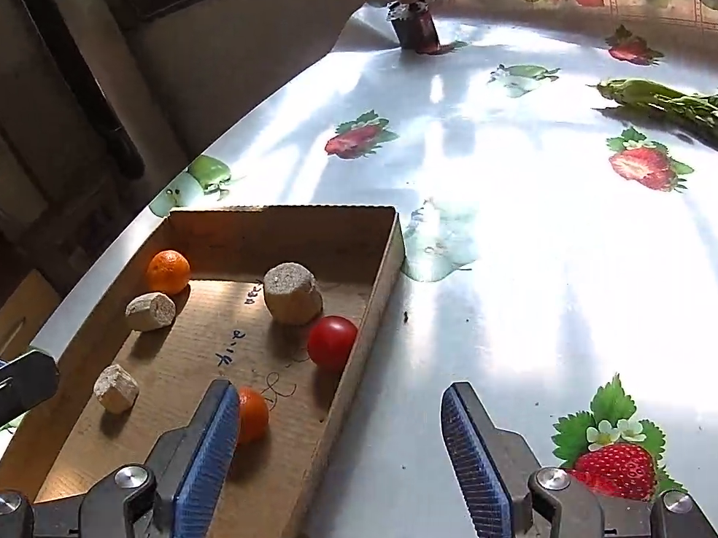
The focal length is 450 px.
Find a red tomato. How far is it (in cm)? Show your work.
Position in the image: (330, 340)
Edge pixels: (320, 366), (340, 316)
Size in pixels = √((340 - 320)² + (366 - 316)²) = 54 px
Physical size ≈ 2.8 cm
Depth = focal length × physical size / size in pixels = 450 × 2.8 / 54 = 23.3 cm
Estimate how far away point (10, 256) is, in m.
1.531
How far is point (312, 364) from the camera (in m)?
0.248
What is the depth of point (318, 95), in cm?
51.8
